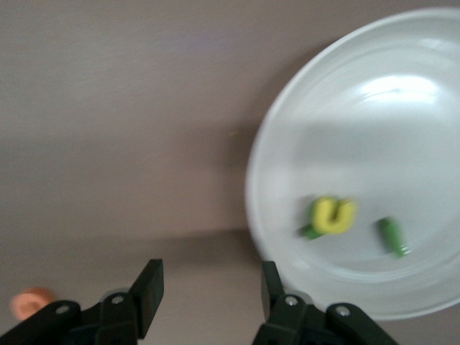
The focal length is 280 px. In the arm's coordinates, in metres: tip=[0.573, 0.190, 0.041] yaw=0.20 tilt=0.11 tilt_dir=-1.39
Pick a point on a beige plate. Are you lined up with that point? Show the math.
Beige plate: pixel (402, 108)
Where the gripper would land: (216, 238)
Offset right in the image ≈ 0.126 m
Offset up in the image ≈ 0.095 m
Image right, in the arm's axes = (cos(yaw), sin(yaw)) = (cos(0.20), sin(0.20)) = (0.980, 0.199)
Image up, in the arm's axes = (-sin(yaw), cos(yaw)) = (-0.199, 0.980)
Move = offset right * image right + offset up * image up = 0.126 * (0.980, 0.199) + 0.095 * (-0.199, 0.980) = (0.105, 0.118) m
Goal = tip + move = (0.573, 0.190) + (0.105, 0.118) = (0.678, 0.308) m
Distance to move = sqrt(0.105^2 + 0.118^2) = 0.158 m
Lined up (within 0.02 m)? 0.158 >= 0.02, so no
